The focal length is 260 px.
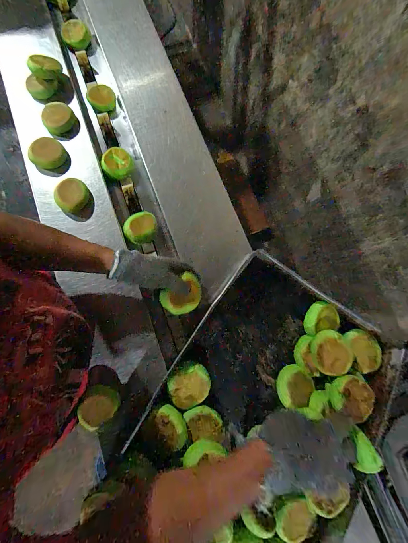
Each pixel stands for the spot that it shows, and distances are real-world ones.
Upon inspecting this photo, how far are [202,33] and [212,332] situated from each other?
1.36m

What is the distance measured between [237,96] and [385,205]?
0.83 m

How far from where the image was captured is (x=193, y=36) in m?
1.25

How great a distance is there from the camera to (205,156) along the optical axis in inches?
23.90

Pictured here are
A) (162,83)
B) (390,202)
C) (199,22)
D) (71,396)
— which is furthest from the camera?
(199,22)

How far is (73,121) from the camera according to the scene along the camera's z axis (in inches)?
21.00

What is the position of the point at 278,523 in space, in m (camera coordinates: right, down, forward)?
(0.116, 0.419, 0.541)

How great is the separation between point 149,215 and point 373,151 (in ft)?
2.42

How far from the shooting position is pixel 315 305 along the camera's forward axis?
595 mm

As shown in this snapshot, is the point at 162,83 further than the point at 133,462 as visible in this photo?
Yes

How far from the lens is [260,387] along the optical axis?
0.58 metres

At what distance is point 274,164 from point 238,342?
948 mm

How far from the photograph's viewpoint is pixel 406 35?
2.039 feet

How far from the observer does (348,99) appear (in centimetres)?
81.1

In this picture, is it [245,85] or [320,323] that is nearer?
[320,323]

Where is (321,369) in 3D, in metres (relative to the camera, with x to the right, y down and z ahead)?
(0.221, 0.179, 0.583)

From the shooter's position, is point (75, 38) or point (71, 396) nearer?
point (71, 396)

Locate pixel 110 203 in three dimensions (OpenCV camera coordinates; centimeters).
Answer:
(-23.1, -17.0, 57.6)

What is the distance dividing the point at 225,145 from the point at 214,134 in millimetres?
87

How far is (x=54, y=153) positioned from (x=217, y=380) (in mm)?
606

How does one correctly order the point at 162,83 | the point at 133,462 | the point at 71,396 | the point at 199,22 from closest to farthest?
1. the point at 71,396
2. the point at 133,462
3. the point at 162,83
4. the point at 199,22

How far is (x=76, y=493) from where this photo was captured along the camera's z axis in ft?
1.42

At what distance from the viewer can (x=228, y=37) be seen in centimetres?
104.3
